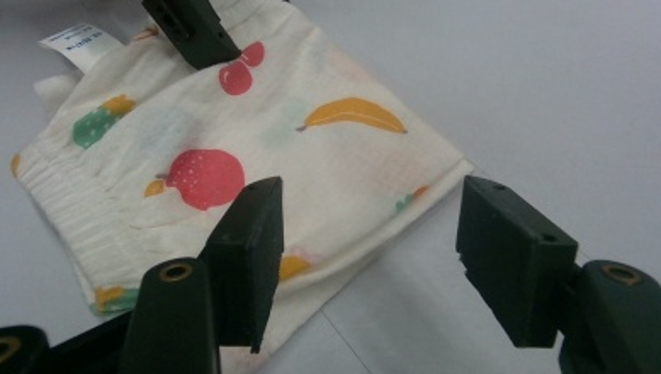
Q: Depth comparison between the spot at (250, 294) and the white label at (72, 39): which is farther?
Options: the white label at (72, 39) | the spot at (250, 294)
A: the white label at (72, 39)
Q: How far back from the lens is the spot at (72, 220)?
Options: 25.5 centimetres | 43.5 centimetres | 14.9 centimetres
A: 14.9 centimetres
Q: Next: depth of the spot at (485, 230) minus depth of the spot at (118, 351).
Options: 8.4 centimetres | 16.7 centimetres | 4.2 centimetres | 2.1 centimetres
A: 2.1 centimetres
